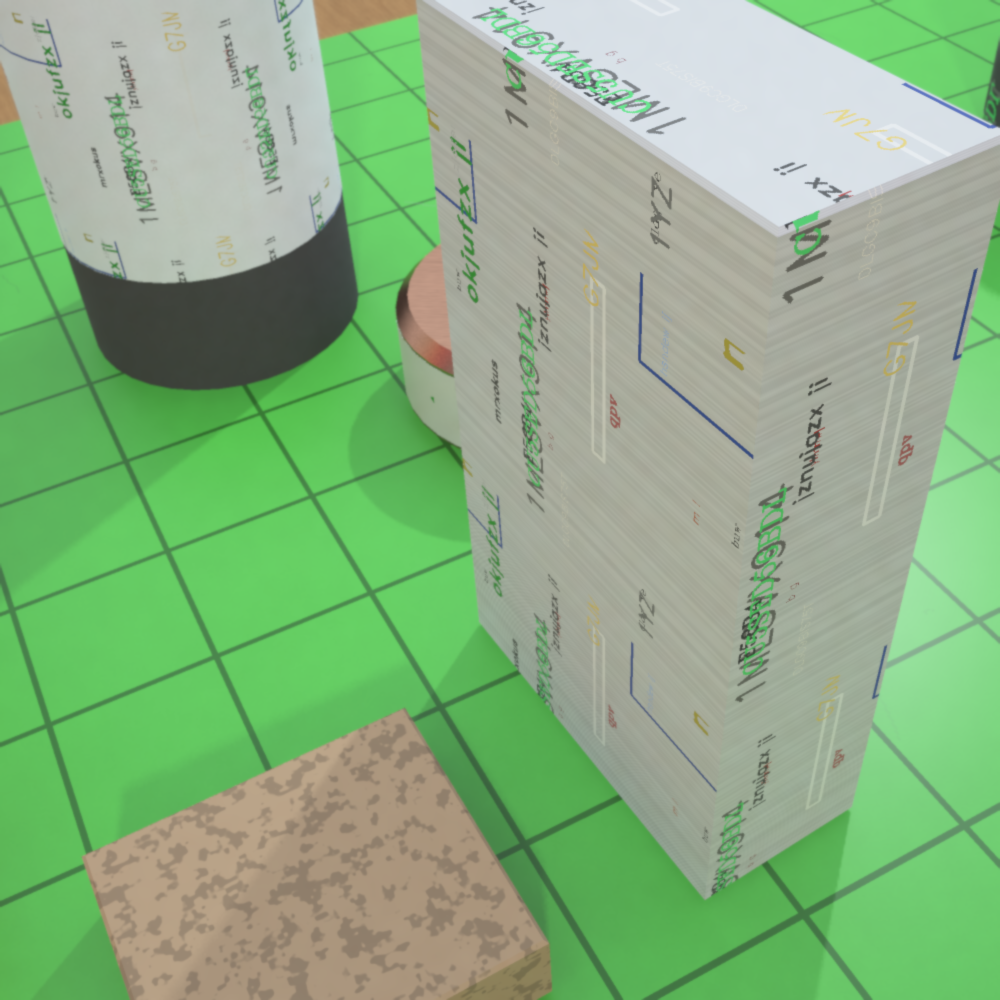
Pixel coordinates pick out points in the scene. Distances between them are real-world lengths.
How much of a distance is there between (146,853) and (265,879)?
0.084 ft

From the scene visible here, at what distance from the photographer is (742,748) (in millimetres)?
232

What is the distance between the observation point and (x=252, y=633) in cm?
32.5

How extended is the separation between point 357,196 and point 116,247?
0.132 metres

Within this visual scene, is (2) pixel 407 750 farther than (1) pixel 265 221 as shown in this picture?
No

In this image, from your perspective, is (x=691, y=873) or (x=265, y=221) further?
(x=265, y=221)

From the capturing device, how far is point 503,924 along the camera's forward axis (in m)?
0.241

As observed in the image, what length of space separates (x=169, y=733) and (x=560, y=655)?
0.097m

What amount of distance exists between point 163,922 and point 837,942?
133mm

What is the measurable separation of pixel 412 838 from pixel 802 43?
6.41 inches

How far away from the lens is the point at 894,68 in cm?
52.6

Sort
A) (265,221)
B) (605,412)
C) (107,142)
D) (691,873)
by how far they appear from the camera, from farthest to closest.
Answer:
1. (265,221)
2. (107,142)
3. (691,873)
4. (605,412)

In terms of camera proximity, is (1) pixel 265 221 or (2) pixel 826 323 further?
(1) pixel 265 221

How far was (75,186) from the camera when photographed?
0.356 metres

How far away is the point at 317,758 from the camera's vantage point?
27.1 centimetres

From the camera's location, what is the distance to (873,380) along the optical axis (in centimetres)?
18.4

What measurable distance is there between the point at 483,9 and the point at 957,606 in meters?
0.193

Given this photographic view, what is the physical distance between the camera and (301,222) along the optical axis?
1.236ft

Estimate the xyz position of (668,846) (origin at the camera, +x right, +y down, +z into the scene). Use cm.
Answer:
(3.6, 7.3, 27.0)

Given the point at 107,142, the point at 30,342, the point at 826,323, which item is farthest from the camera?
the point at 30,342

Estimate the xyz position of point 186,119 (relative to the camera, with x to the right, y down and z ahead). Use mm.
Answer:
(-83, -100, 337)

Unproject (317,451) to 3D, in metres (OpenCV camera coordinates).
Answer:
(-0.053, -0.014, 0.374)

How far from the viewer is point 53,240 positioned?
466 mm
